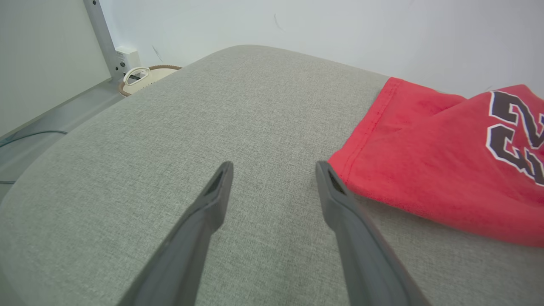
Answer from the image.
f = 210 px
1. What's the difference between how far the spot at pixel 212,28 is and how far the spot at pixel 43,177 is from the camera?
44.3 centimetres
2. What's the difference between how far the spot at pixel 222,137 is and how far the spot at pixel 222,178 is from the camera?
11.0 centimetres
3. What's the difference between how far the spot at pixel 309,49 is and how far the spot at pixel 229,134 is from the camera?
35.6 centimetres
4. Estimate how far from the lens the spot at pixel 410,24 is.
45.1 centimetres
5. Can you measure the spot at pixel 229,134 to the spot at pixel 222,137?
0.8 centimetres
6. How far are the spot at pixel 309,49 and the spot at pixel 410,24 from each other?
23.9 centimetres
